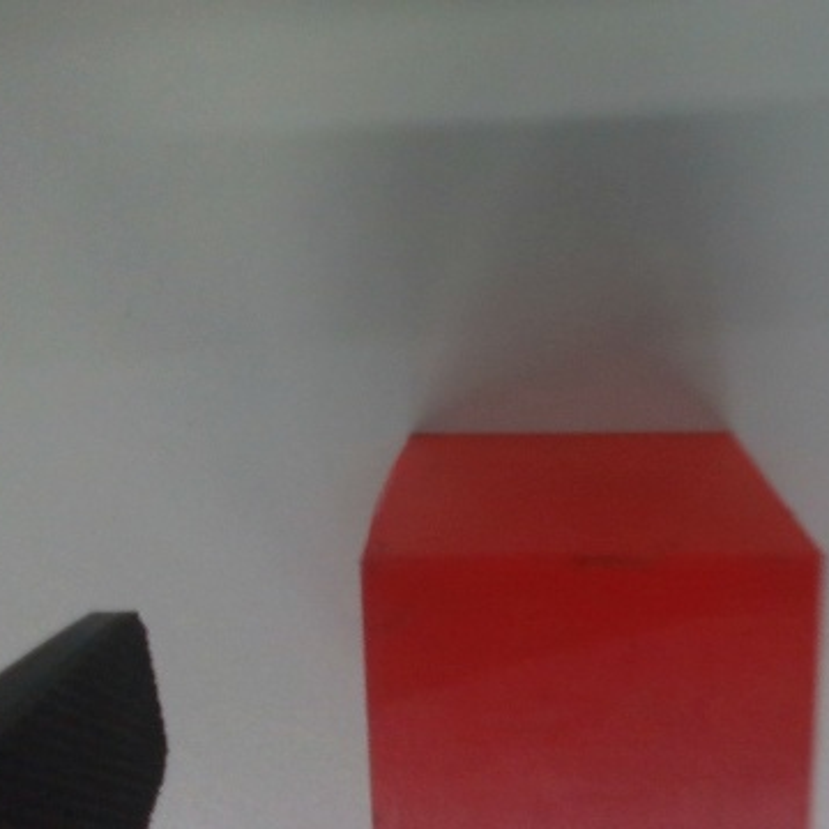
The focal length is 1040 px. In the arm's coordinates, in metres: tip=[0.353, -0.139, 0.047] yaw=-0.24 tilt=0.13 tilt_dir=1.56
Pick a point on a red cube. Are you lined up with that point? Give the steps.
Red cube: pixel (586, 622)
Going straight down, the gripper lands at: (562, 670)
Gap right in the image ≈ 0.003 m
Gap up in the image ≈ 0.010 m
Image right, in the arm's axes = (cos(yaw), sin(yaw)) = (cos(-0.24), sin(-0.24)) = (0.971, -0.238)
Image up, in the arm's axes = (-sin(yaw), cos(yaw)) = (0.238, 0.971)
Move = gap right · image right + gap up · image up = 0.003 · (0.971, -0.238) + 0.010 · (0.238, 0.971) = (0.005, 0.009) m
Target = tip + move = (0.353, -0.139) + (0.005, 0.009) = (0.358, -0.130) m
Distance to move = √(0.005² + 0.009²) = 0.010 m
Lined up (within 0.02 m)? 0.010 < 0.02, so yes
